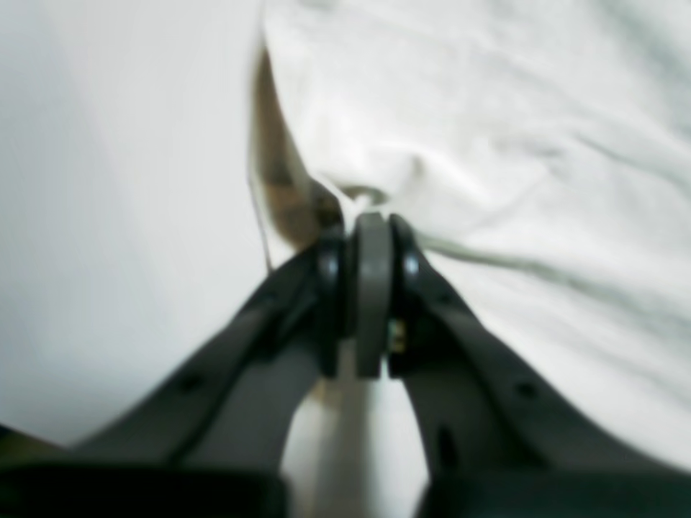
<question>Please report the distance between the lens and the spot at column 616, row 121.
a. 11 centimeters
b. 39 centimeters
c. 21 centimeters</question>
<answer>a</answer>
<question>How far is the spot at column 276, row 98 from where the picture was taken?
a. 49 centimeters
b. 24 centimeters
c. 11 centimeters</question>
<answer>c</answer>
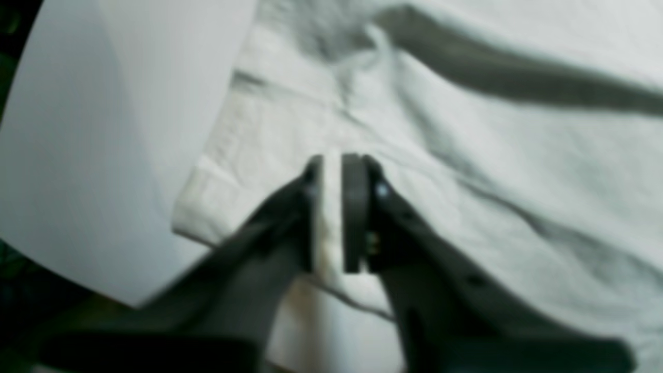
<question>Please report the distance between the lens and the spot at column 521, row 40.
a. 15 centimeters
b. 8 centimeters</question>
<answer>a</answer>
<question>How far is the spot at column 564, row 227 from where the picture was taken?
a. 27 centimeters
b. 15 centimeters</question>
<answer>b</answer>
